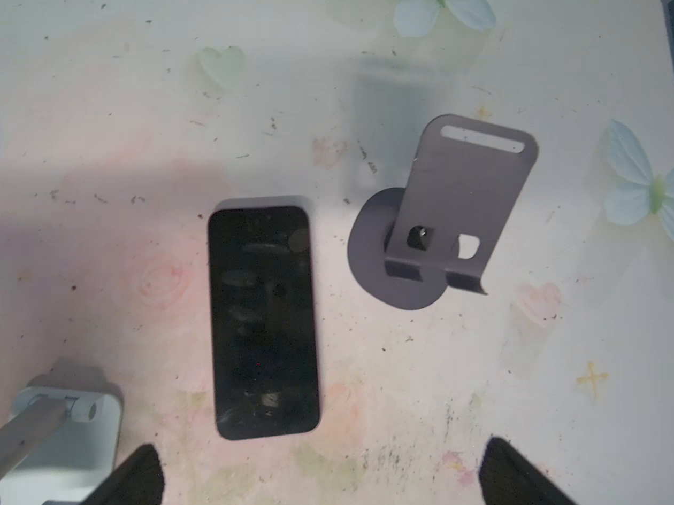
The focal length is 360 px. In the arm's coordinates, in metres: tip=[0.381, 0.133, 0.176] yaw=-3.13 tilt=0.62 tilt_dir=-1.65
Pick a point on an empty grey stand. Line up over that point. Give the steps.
Empty grey stand: at (444, 218)
Where the gripper would land: (297, 370)
Gap right in the picture ≈ 0.079 m
Gap up in the picture ≈ 0.084 m
Picture right, in the arm's axes = (cos(yaw), sin(yaw)) = (cos(-3.13), sin(-3.13)) = (-1.000, -0.012)
Picture up, in the arm's axes = (-sin(yaw), cos(yaw)) = (0.012, -1.000)
Move = gap right × picture right + gap up × picture up = 0.079 × (-1.000, -0.012) + 0.084 × (0.012, -1.000) = (-0.078, -0.085) m
Goal = tip + move = (0.381, 0.133) + (-0.078, -0.085) = (0.303, 0.048) m
Distance to move = √((-0.078)² + (-0.085)²) = 0.115 m
Already lined up (within 0.02 m)? 0.115 ≥ 0.02, so no
